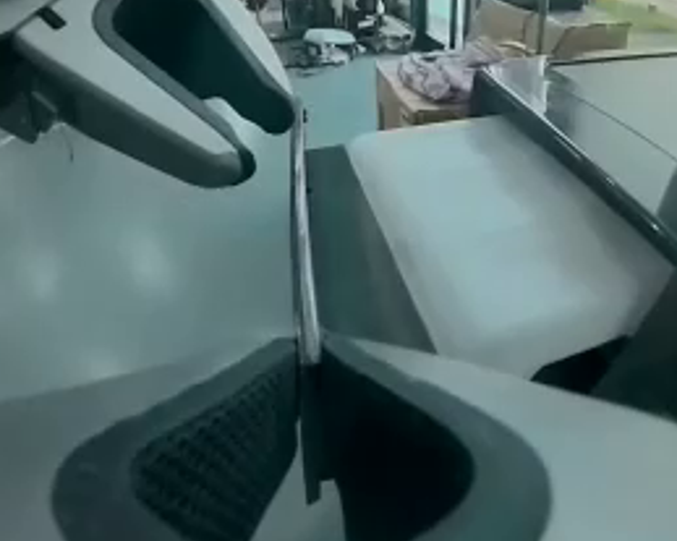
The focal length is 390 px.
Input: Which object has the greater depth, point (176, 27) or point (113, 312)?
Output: point (113, 312)
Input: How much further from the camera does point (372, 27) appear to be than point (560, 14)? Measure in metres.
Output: 1.79 metres
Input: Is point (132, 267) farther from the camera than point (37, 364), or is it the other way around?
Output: point (132, 267)
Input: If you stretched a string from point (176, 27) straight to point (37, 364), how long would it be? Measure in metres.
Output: 1.57 metres
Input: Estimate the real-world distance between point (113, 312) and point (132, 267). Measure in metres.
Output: 0.22 metres
